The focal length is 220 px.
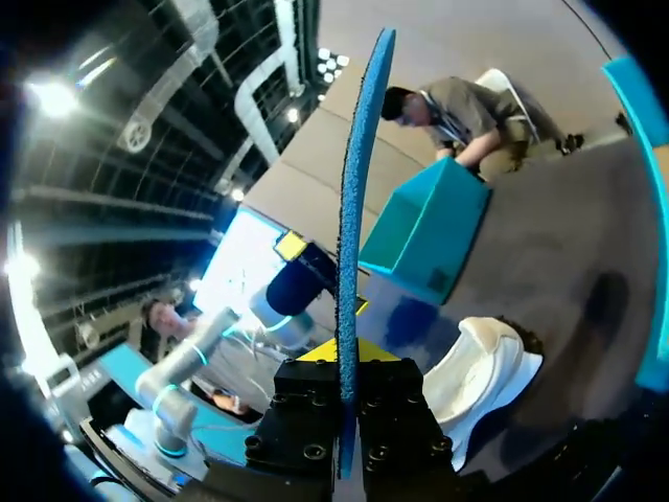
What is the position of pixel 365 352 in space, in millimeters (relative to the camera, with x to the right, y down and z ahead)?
(7, 43, 93)

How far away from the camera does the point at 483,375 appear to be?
17.5cm

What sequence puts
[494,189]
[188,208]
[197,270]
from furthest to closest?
[197,270] > [188,208] > [494,189]

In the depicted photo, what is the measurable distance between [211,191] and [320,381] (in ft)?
20.18

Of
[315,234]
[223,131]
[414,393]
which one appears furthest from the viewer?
[223,131]

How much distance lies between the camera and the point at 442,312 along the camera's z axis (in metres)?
0.42

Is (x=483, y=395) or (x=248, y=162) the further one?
(x=248, y=162)

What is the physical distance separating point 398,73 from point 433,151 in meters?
1.18

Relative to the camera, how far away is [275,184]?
2045 mm

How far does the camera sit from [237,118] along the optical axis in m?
3.83

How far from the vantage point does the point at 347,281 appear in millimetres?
73

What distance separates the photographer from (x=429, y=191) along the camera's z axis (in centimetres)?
62.9

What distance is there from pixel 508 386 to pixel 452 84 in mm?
1125

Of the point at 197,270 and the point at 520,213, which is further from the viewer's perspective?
the point at 197,270

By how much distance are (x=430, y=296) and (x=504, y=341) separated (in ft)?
0.85

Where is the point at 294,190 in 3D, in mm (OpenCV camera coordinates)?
(-554, -666, 2095)

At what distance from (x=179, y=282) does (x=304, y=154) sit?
534.4 cm

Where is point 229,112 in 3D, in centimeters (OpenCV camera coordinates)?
(-261.7, -315.6, 350.4)

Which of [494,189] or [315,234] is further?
[315,234]

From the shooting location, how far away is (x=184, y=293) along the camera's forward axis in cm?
479.8

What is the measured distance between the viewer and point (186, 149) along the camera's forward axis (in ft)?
10.45

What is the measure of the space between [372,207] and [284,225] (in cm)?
93.3

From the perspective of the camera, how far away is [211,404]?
1936mm
